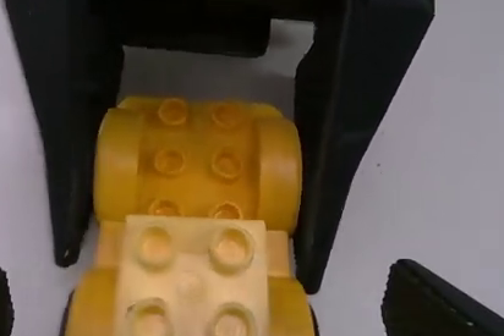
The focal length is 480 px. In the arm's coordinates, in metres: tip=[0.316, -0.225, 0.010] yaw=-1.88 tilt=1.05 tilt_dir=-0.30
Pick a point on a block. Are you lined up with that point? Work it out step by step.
Block: pixel (174, 155)
Spot straight below the gripper: (199, 298)
Gap right in the picture: about -0.008 m
Gap up in the picture: about 0.044 m
Picture right, in the arm's axes = (cos(yaw), sin(yaw)) = (cos(-1.88), sin(-1.88)) = (-0.304, -0.953)
Picture up, in the arm's axes = (-sin(yaw), cos(yaw)) = (0.953, -0.304)
Move = gap right * picture right + gap up * picture up = -0.008 * (-0.304, -0.953) + 0.044 * (0.953, -0.304) = (0.044, -0.006) m
Target = tip + move = (0.316, -0.225) + (0.044, -0.006) = (0.360, -0.231) m
Distance to move = sqrt(0.044^2 + (-0.006)^2) = 0.044 m
Lined up (within 0.02 m)? 0.044 >= 0.02, so no
